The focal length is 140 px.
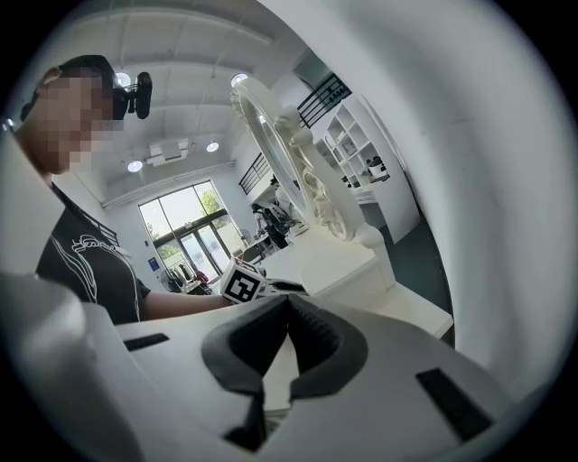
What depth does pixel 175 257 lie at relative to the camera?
4.219 meters

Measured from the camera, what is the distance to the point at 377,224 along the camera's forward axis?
1.988 metres

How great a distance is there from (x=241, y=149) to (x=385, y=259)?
6.559 meters

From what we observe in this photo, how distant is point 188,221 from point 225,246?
6.048 ft

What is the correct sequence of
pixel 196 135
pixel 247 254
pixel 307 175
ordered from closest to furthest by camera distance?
pixel 307 175, pixel 247 254, pixel 196 135

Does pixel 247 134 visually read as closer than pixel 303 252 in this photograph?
No

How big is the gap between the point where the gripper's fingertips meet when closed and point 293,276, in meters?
0.441

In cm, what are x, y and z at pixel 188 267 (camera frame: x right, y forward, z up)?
(-372.1, 432.0, -139.8)

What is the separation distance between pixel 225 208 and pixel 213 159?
2309 millimetres

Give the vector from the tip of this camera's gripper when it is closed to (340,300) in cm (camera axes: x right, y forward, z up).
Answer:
(9.6, 10.8, -6.9)

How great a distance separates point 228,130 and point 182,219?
414.0 centimetres

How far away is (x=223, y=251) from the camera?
17.787 feet

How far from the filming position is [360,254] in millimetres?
234

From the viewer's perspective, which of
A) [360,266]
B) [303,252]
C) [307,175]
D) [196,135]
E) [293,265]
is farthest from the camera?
[196,135]

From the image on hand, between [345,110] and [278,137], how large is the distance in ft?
6.406

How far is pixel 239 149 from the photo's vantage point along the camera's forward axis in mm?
5316

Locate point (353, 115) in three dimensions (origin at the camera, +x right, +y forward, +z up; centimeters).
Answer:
(81.4, 131.7, 144.4)

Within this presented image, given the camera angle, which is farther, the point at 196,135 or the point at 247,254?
the point at 196,135

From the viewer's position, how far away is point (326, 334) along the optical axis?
65 millimetres

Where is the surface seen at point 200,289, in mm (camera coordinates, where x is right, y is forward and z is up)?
(-2904, 3824, -1948)

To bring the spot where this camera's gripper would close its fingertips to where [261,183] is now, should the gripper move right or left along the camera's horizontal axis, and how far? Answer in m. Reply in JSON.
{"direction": "left", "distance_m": 1.117}

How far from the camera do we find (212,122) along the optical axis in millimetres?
3862

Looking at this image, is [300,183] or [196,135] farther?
[196,135]

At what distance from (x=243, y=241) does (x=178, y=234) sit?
105.69 inches

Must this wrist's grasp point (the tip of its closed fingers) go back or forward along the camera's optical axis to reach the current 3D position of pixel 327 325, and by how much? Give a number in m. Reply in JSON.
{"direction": "back", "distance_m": 0.040}

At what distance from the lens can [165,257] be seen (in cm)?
398.2

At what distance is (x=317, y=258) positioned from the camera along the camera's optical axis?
0.337m
